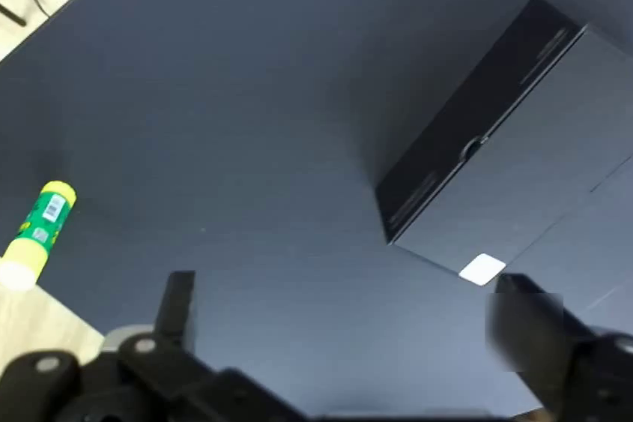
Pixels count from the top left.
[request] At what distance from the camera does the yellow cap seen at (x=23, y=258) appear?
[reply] Approximately 42.5 centimetres
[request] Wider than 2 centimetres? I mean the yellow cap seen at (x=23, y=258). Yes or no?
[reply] Yes
